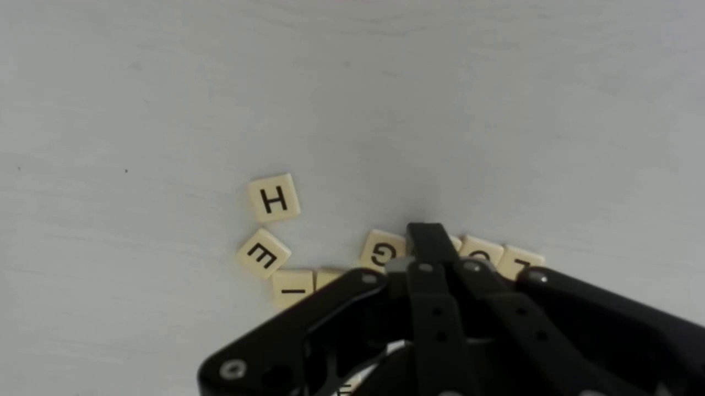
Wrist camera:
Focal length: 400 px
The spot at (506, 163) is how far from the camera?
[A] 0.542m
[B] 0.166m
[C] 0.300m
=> B
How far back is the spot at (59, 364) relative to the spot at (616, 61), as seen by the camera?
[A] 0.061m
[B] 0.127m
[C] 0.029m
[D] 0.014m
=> A
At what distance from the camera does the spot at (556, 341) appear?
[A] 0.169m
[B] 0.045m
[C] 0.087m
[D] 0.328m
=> C
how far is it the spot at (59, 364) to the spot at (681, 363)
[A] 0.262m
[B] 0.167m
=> A
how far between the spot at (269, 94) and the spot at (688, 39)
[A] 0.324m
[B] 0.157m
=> B
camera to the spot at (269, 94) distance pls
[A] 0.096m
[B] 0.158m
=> B
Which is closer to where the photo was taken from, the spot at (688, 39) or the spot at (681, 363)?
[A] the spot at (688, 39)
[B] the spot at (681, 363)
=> B
